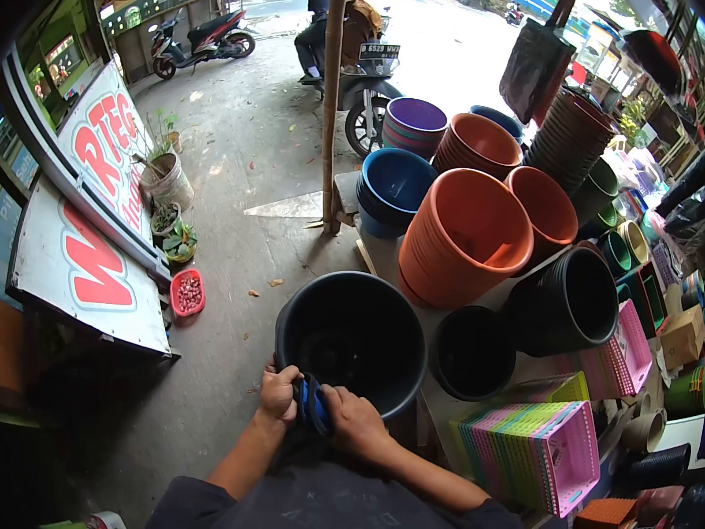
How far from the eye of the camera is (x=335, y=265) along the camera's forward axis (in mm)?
1576

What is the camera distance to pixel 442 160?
36.16 inches

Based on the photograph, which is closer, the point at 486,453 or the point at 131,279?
the point at 486,453

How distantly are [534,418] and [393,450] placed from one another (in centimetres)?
42.1

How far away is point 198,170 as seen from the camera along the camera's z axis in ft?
5.98

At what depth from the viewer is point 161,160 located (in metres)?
1.48

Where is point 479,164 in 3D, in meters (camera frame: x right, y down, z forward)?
(0.425, -0.341, 0.802)

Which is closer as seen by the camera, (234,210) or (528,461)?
(528,461)

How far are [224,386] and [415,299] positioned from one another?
1.09 metres

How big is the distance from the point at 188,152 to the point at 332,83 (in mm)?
1807

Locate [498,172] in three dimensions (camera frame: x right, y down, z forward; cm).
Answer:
(47.4, -30.4, 76.2)

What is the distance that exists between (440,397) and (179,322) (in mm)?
1425

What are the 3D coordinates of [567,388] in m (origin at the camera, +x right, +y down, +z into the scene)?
(0.704, 0.410, 0.616)

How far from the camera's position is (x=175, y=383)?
1.18 m

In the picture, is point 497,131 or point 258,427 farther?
point 497,131

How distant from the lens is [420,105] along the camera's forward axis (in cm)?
95.8

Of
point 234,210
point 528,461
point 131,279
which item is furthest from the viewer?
point 234,210

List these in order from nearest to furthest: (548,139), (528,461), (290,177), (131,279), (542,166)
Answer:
(528,461) < (548,139) < (542,166) < (131,279) < (290,177)

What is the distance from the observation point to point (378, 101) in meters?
1.55

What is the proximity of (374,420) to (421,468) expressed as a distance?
113 millimetres

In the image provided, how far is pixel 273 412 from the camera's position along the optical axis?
0.36 m

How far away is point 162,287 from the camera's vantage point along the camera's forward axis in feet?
4.40

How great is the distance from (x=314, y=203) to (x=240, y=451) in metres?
1.57
